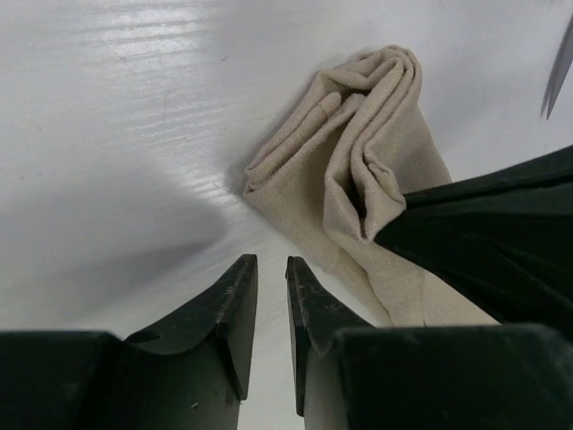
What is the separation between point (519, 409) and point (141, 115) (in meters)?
0.135

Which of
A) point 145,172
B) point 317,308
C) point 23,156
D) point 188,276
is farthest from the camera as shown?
point 188,276

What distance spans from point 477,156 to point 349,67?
13.7 centimetres

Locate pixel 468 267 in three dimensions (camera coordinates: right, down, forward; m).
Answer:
(0.068, 0.020, 0.145)

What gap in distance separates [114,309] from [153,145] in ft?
0.211

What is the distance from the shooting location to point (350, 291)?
0.718 feet

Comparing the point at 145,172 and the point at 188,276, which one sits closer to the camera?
the point at 145,172

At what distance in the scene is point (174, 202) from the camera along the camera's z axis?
15.0 cm

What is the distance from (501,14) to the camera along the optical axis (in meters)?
0.233

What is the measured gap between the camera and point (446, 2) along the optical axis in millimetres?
203

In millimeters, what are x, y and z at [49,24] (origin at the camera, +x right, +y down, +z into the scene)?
(-70, -56, 113)

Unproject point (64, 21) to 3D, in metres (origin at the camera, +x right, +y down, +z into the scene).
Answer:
(-0.066, -0.058, 0.115)

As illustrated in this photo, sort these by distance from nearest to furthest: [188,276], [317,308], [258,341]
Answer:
[317,308], [188,276], [258,341]

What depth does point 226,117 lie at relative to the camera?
152mm

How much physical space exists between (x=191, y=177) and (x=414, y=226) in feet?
0.285

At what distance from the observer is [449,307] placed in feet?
0.827

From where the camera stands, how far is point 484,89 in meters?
0.243

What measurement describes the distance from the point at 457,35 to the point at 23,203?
8.76 inches

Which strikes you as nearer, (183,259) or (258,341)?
(183,259)

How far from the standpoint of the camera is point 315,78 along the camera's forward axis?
0.549 feet

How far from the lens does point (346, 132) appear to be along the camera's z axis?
0.147 meters

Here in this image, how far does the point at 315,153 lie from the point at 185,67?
6.0 cm
